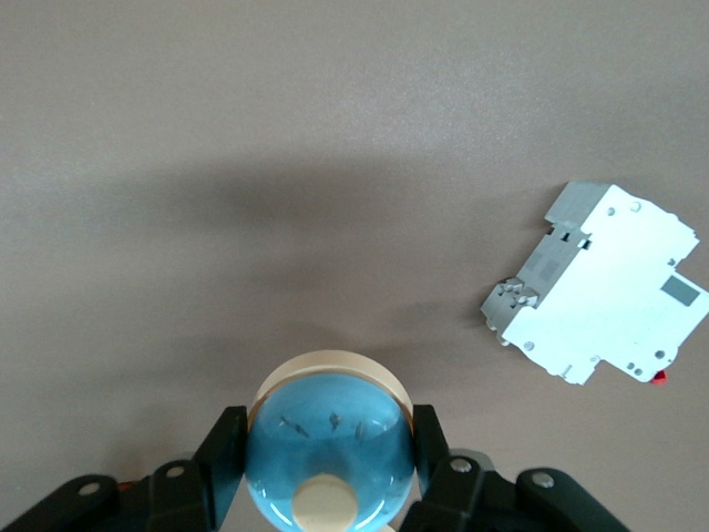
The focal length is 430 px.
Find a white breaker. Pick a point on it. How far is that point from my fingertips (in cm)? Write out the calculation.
Where the fingertips would meet: at (328, 423), depth ≈ 16.4 cm
White breaker: at (599, 294), depth ≈ 17.1 cm
Ahead = object depth - fingertip depth = 17.1 - 16.4 = 0.7 cm
Right of the fingertips ≈ 10.8 cm
Down from the fingertips ≈ -4.9 cm
Straight-line distance = sqrt(ahead^2 + right^2 + down^2) = sqrt(0.7^2 + 10.8^2 + (-4.9)^2) = 11.9 cm
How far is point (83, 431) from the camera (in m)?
0.229
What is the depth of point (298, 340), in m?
0.214
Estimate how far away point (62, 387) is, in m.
0.223
